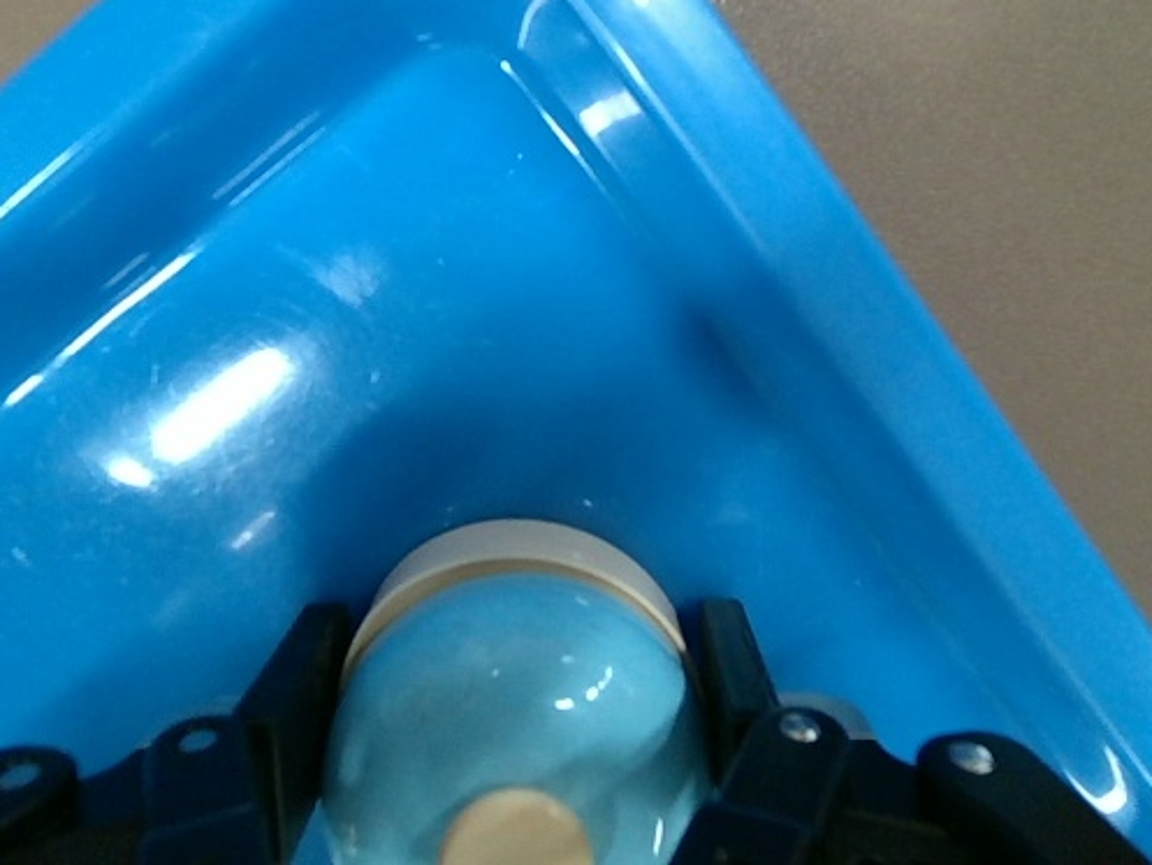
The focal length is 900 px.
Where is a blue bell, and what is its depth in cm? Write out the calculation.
Pixel: (518, 692)
Edge pixels: (341, 692), (691, 692)
Size in pixels = 691 - 341 = 350 px
Physical size ≈ 5.0 cm
Depth = focal length × physical size / size in pixels = 900 × 5.0 / 350 = 12.9 cm
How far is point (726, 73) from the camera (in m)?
0.109
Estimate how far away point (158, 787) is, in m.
0.102
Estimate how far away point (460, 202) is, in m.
0.140
